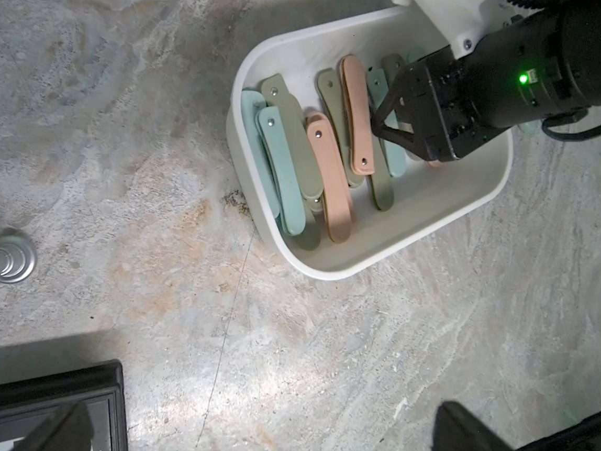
farthest of the surface at [471, 379] and the surface at [31, 18]	surface at [471, 379]
measured depth of the surface at [26, 286] (millimetres)	217
the surface at [383, 406] depth estimate (millimetres)	349
